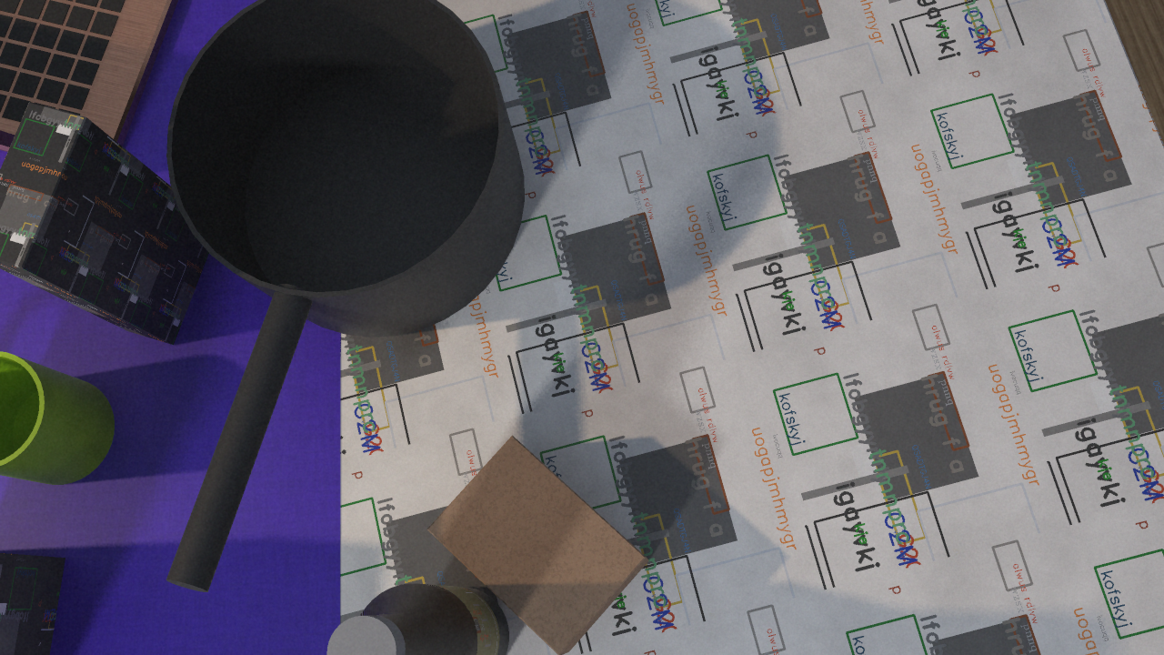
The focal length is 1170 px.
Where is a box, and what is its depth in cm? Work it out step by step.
Position in the image: (95, 226)
Edge pixels: (64, 299), (133, 157)
Size in the image = √((133 − 64)² + (299 − 157)²) = 158 px
Physical size ≈ 9.0 cm
Distance from the camera = focal length × physical size ÷ size in the image = 1170 × 9.0 ÷ 158 = 66.6 cm
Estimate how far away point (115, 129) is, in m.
0.807
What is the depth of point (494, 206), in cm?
68.9
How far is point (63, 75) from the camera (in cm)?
81.9
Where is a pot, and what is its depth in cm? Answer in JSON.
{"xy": [336, 193], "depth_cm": 79.1}
